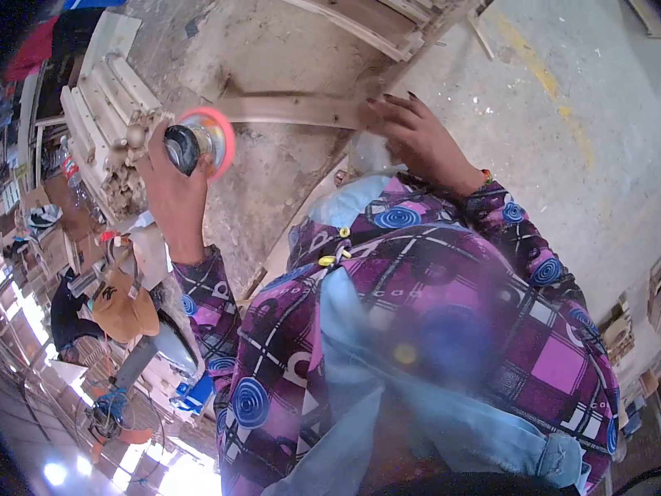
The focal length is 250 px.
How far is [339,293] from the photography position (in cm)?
16.8

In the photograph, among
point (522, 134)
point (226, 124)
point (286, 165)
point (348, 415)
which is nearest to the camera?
point (348, 415)

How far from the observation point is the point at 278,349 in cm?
16.6

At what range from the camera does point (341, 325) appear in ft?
0.512

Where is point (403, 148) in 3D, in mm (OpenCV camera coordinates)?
(89, -124, 287)

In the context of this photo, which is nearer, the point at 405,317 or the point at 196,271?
the point at 405,317

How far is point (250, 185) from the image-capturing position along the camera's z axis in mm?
435

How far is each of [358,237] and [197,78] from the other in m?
0.426

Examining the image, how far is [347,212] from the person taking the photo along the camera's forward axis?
0.995 ft

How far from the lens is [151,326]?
60.7 cm

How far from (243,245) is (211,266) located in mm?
225

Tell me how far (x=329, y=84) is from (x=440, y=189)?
22.1 centimetres

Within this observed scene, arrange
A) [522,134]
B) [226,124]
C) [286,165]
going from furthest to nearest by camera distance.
[522,134] → [286,165] → [226,124]

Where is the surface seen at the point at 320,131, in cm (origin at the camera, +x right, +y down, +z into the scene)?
(-1.8, -17.9, 36.2)

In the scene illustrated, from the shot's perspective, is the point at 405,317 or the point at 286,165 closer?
the point at 405,317

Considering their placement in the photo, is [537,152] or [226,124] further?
[537,152]

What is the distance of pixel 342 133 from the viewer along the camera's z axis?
0.354 metres

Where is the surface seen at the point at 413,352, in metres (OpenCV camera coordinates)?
(0.046, 0.060, 0.131)

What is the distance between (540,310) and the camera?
0.120 metres

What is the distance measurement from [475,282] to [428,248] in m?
0.040

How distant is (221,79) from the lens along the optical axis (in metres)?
0.345

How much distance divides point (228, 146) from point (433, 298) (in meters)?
0.324

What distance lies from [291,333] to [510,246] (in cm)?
27.7
